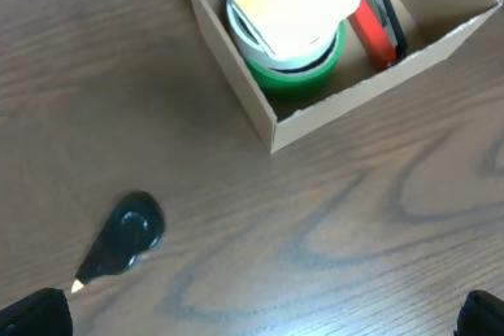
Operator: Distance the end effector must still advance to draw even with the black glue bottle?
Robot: 0.221 m.
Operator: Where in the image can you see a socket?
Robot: Socket not found.
